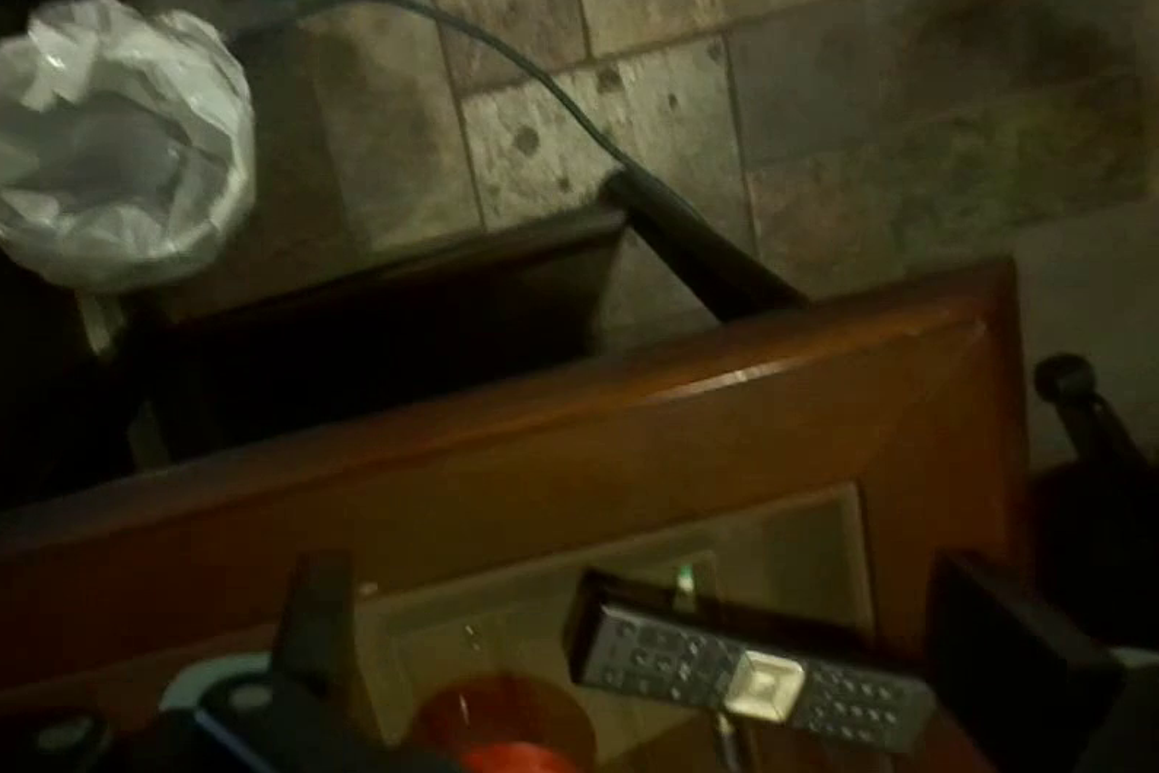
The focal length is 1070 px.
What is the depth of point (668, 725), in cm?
65.1
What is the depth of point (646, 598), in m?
0.552
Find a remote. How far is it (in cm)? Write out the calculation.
Location: (646, 652)
Endpoints: (571, 626), (922, 727)
Span in pixels = √((922 - 571)² + (727 - 626)²) = 365 px
Actual span ≈ 18.8 cm
Depth = focal length · actual span / span in pixels = 1070 · 18.8 / 365 = 55.1 cm
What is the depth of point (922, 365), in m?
0.512
